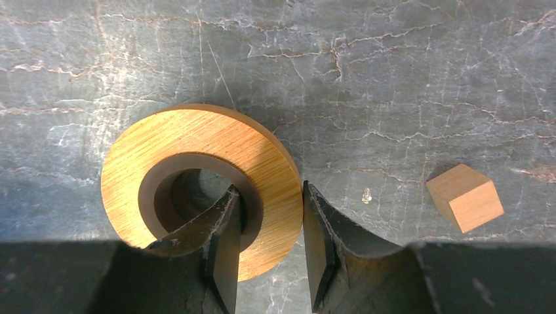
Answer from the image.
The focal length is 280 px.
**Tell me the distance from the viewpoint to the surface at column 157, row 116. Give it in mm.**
122 millimeters.

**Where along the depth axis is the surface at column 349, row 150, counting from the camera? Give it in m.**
That's 0.165 meters.

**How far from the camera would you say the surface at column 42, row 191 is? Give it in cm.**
Roughly 16.4 centimeters.

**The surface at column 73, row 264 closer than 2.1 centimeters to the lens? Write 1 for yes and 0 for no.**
0

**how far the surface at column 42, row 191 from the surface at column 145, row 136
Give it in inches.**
Roughly 3.6 inches.

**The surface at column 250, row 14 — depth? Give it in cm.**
13.8 centimeters or so.

